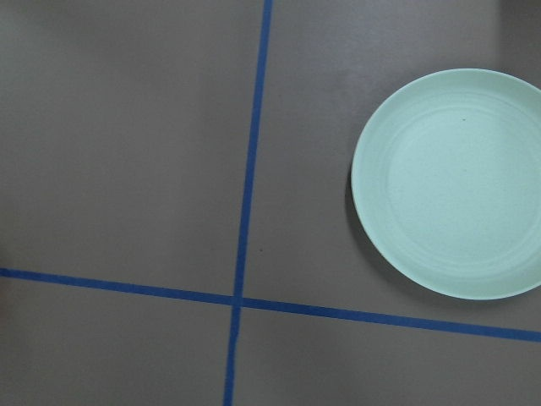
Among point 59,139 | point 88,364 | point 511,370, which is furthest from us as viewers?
point 59,139

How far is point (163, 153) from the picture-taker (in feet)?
1.482

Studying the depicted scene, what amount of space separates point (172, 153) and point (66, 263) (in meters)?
0.178

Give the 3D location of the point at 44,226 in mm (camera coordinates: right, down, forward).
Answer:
(-267, 29, 459)

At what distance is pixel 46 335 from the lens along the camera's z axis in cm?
44.6

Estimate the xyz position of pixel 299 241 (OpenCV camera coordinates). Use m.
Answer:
(0.032, 0.043, 0.425)

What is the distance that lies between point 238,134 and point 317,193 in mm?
111

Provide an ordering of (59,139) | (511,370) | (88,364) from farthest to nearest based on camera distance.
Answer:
(59,139) → (88,364) → (511,370)

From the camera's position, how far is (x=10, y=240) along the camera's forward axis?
46.2 centimetres

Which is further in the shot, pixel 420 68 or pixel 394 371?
pixel 420 68

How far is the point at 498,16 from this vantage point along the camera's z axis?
42.5cm

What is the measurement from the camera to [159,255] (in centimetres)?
44.1

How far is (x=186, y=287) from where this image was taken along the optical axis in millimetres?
434

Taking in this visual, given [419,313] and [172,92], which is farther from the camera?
[172,92]

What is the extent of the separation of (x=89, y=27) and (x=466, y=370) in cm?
57.7

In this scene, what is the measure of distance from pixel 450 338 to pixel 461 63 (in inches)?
11.57

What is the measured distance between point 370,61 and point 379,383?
346 millimetres

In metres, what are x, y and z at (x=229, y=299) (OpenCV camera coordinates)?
(-0.045, 0.107, 0.427)

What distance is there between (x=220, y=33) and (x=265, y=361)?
375mm

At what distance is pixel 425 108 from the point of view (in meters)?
0.414

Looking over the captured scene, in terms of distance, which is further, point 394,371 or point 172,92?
point 172,92

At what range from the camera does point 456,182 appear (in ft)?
1.335

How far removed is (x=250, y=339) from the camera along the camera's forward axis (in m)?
0.421
